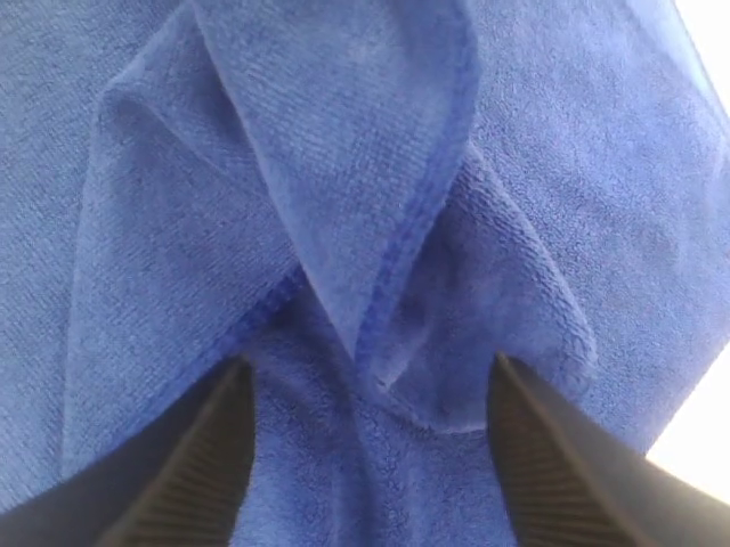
For the fingers to line up with the blue towel @ (265, 219), the hand should shift 27 millimeters to the left.
The distance from the camera to the blue towel @ (265, 219) is 147 millimeters.
